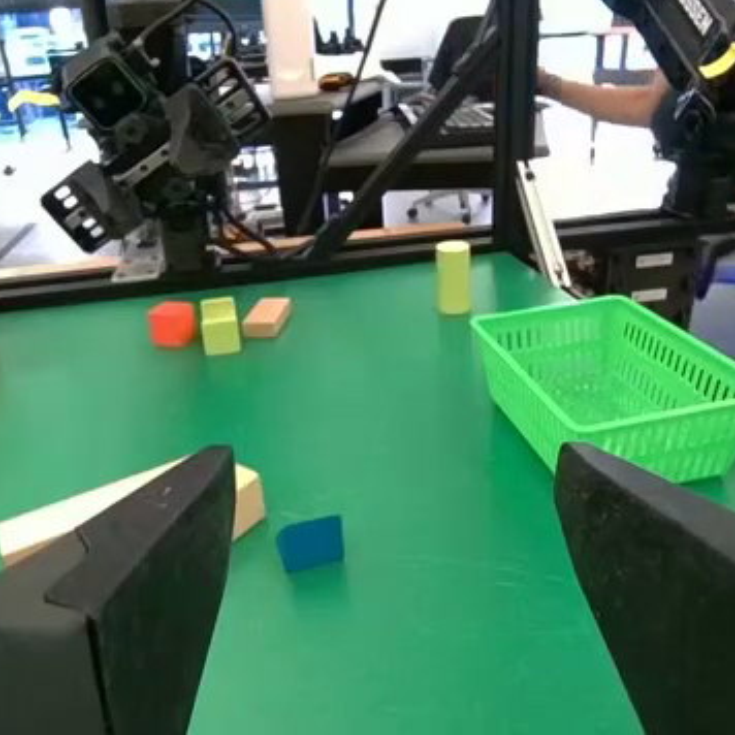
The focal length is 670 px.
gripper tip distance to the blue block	22.5 cm
